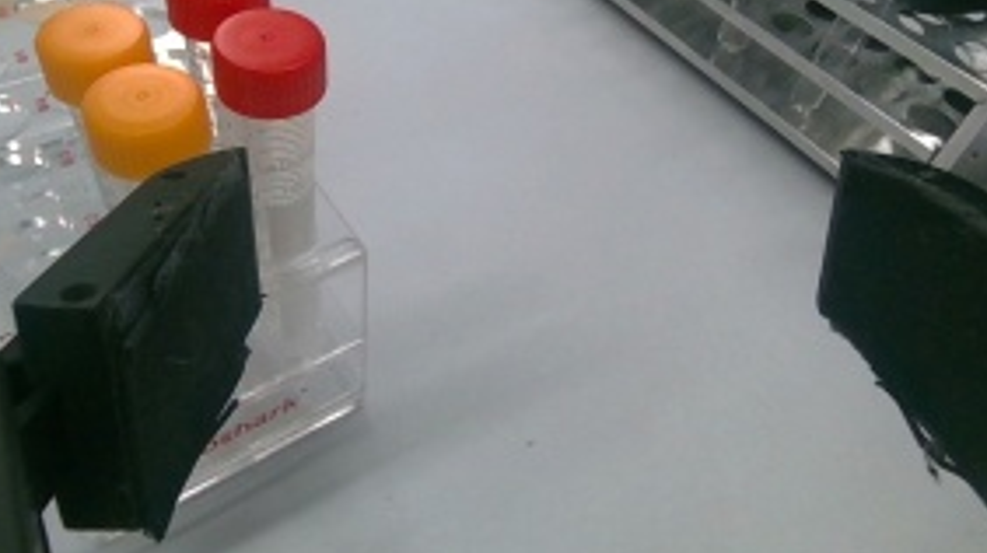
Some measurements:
1. Ignore everything else; how wide is the red cap @ <267, 40> (millimetres)?
19
2. Tell me how far into the scene the red cap @ <267, 40> sits, measured from the camera. [millimetres]
139
